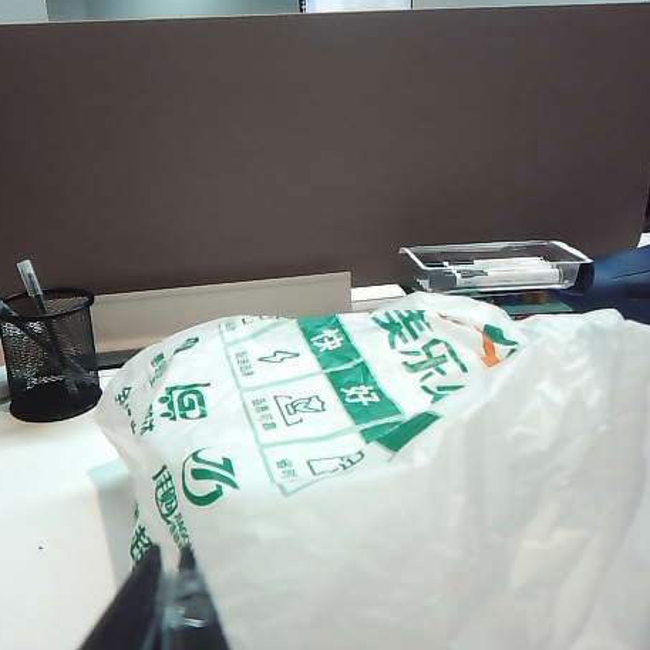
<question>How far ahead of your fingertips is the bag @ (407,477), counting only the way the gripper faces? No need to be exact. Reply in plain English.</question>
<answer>Looking down the gripper's axis, the fingertips are behind the bag @ (407,477) by 4 in.</answer>
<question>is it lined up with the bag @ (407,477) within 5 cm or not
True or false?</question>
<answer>false</answer>
